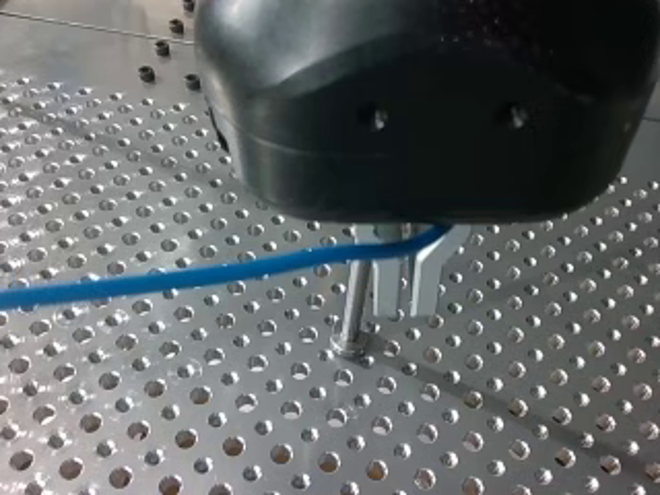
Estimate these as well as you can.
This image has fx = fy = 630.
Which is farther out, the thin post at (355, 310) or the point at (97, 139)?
The farther one is the point at (97, 139).
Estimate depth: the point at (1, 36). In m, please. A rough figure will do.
Maybe 0.44 m.
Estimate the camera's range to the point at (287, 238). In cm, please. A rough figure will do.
Roughly 34 cm from the viewpoint.
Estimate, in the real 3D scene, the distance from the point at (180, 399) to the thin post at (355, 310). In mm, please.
approx 85 mm
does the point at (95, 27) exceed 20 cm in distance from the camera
Yes.
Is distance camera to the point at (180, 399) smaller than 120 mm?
No.
